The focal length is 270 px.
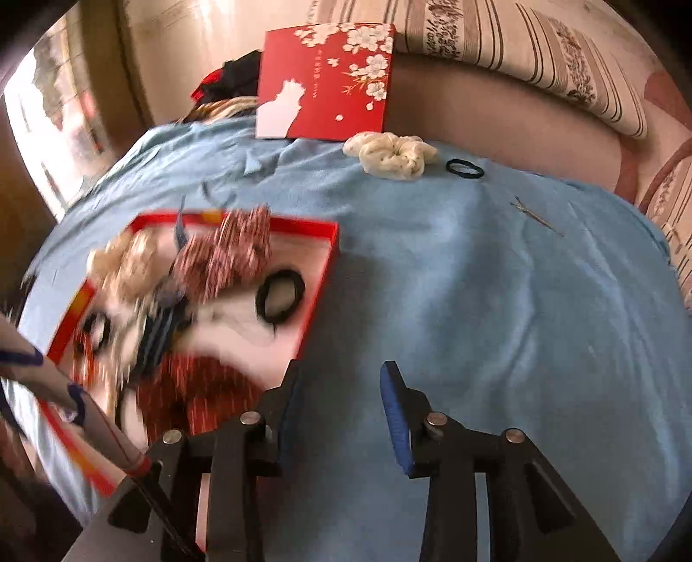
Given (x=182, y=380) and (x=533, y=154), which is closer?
(x=182, y=380)

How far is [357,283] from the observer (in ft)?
0.698

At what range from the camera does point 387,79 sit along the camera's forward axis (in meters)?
0.308

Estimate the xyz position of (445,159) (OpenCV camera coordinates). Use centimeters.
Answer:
(16.3, -21.9, 35.4)

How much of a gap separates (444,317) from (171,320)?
211 mm

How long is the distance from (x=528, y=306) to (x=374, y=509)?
0.663 feet

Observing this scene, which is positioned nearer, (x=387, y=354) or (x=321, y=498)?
(x=321, y=498)

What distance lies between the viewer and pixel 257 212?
21.0 cm

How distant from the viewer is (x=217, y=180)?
0.326m

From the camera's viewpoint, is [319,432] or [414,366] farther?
[414,366]

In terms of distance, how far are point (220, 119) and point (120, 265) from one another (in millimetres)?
491

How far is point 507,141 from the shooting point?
0.366m

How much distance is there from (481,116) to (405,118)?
150 mm

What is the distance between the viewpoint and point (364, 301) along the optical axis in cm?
20.3

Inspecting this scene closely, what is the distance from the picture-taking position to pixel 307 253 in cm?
22.6

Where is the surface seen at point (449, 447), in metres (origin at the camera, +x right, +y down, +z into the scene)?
(0.031, 0.043, 0.064)

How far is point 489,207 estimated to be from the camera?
0.880 feet

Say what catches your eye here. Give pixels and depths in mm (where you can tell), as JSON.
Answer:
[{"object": "cream scrunchie", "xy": [389, 156], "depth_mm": 305}, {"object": "red box", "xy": [322, 260]}]
